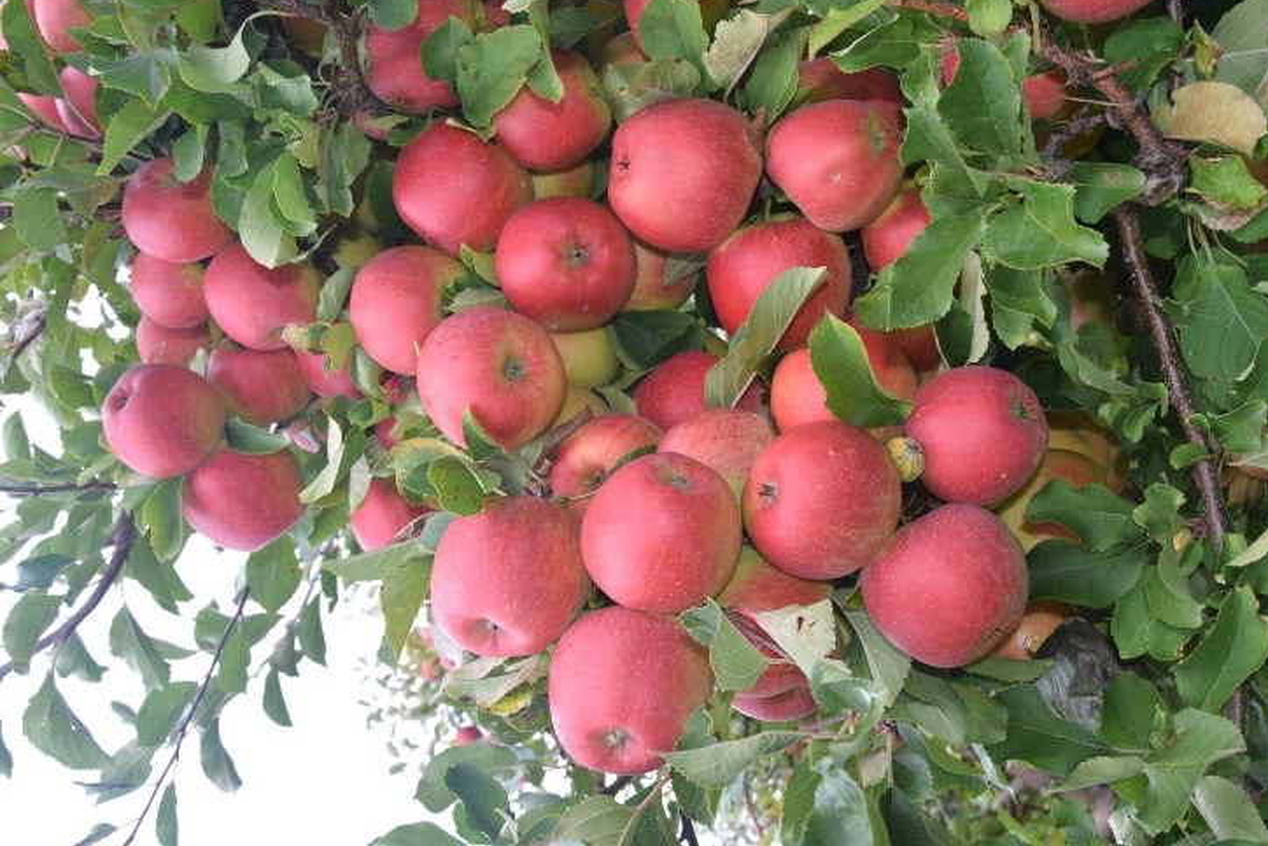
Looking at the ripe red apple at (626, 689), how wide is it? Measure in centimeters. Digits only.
7
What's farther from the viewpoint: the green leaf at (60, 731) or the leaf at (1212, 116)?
green leaf
